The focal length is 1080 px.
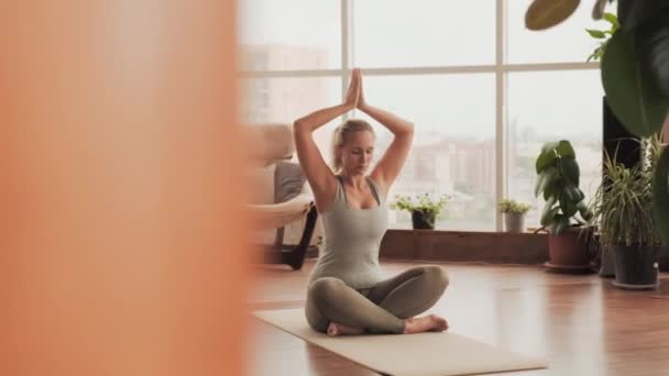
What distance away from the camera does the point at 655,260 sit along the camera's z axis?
626cm

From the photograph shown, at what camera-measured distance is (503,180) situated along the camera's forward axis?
26.2ft

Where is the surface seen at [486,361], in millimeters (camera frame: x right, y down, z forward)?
(538, 612, 3797)

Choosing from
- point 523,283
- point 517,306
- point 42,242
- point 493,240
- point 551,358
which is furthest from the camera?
point 493,240

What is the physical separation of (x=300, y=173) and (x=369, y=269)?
10.7ft

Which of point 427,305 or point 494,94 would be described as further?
point 494,94

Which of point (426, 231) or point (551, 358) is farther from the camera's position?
point (426, 231)

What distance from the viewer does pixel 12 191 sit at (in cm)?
40

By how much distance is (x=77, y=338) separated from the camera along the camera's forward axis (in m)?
0.41

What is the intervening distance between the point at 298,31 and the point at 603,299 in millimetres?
3650

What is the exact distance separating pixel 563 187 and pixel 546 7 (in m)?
5.95

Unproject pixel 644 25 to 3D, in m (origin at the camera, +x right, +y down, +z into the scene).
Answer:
(0.28, -0.14, 0.96)

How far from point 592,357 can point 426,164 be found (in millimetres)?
4422

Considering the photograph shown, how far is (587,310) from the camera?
17.2ft

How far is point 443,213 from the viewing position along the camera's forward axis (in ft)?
26.6

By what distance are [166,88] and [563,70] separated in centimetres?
756

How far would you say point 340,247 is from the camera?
453 centimetres

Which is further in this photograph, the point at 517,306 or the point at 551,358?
the point at 517,306

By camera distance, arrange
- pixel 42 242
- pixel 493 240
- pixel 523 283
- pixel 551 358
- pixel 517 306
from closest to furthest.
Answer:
pixel 42 242 → pixel 551 358 → pixel 517 306 → pixel 523 283 → pixel 493 240

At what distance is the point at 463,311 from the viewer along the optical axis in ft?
17.1

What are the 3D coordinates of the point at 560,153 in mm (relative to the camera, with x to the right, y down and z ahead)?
(1478, -227, 7027)

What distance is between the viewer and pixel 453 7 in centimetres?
809

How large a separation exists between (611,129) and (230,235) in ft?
23.2
